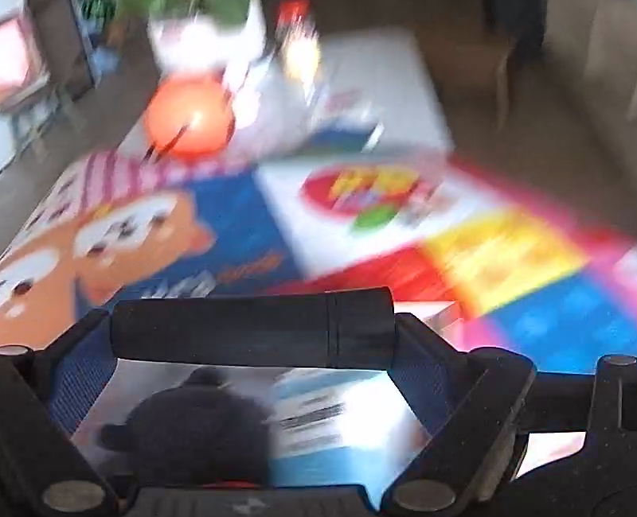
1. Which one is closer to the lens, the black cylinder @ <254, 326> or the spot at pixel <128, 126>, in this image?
black cylinder @ <254, 326>
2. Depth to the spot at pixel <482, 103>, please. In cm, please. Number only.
182
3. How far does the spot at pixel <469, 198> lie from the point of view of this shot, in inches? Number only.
21
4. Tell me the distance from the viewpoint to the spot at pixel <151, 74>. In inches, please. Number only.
108
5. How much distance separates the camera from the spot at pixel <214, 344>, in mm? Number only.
141
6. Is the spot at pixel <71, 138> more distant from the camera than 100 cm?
yes
